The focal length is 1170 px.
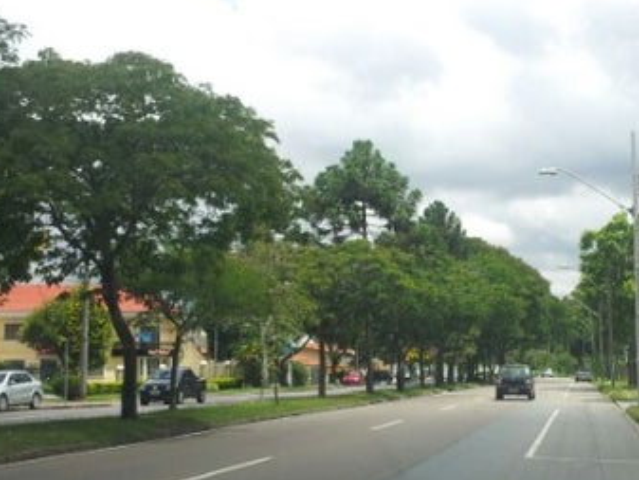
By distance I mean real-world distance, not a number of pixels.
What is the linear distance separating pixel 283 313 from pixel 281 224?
1225 cm

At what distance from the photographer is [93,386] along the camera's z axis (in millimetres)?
61676

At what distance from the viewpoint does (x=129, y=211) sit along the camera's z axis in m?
25.8

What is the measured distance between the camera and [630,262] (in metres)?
60.8

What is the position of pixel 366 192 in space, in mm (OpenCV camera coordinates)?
(3052, -3044, 75330)

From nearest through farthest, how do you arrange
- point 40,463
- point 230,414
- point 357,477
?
point 357,477
point 40,463
point 230,414

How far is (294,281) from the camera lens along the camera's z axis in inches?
1774

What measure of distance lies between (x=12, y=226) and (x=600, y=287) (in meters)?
49.1

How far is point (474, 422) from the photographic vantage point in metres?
31.5

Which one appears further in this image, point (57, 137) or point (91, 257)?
point (91, 257)

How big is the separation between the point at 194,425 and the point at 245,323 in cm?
1209

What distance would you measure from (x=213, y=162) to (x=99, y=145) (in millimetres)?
2478

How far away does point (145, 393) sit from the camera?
48866 millimetres

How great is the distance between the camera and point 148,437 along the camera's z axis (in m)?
26.2

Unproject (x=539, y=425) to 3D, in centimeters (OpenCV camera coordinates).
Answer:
(564, 477, 2982)

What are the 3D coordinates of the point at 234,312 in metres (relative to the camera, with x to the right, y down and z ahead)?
(-2.56, 2.17, 35.61)

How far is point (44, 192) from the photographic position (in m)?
22.9

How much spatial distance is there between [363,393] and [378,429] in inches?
1209

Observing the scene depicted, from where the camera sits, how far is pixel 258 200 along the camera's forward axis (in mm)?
26811

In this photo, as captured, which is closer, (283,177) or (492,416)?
(283,177)

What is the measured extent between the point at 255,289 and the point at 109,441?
12774 millimetres

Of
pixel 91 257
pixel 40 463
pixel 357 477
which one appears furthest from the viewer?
pixel 91 257
